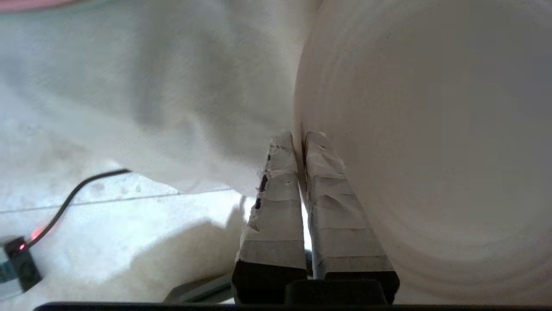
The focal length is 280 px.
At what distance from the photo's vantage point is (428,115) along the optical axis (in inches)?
7.08

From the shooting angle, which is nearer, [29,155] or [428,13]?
[428,13]

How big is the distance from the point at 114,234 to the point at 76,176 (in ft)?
0.46

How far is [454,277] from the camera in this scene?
180 mm

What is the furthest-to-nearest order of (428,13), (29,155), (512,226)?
(29,155), (512,226), (428,13)

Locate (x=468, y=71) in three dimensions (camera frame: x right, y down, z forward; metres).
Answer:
(0.121, -0.055, 0.175)

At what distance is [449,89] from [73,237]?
698 millimetres

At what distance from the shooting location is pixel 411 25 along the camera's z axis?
0.16 meters

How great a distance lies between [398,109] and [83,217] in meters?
0.64

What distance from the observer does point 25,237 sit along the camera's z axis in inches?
22.29

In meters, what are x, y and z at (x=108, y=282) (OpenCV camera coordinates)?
(-0.360, 0.264, 0.594)

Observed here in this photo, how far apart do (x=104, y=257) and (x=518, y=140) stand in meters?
0.70

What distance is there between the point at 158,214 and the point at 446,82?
0.58m

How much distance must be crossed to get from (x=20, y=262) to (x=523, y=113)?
0.79 m

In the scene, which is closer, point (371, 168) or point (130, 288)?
point (371, 168)

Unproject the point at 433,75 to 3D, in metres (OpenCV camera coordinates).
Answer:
(0.098, -0.052, 0.174)

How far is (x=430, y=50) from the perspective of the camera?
169 mm

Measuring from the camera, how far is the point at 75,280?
58.5 centimetres

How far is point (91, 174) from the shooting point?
0.57m

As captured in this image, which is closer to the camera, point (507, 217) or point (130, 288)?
point (507, 217)

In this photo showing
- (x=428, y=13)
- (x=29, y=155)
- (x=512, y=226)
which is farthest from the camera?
(x=29, y=155)

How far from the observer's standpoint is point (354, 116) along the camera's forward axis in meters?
0.17

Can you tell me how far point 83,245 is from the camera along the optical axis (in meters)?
0.58
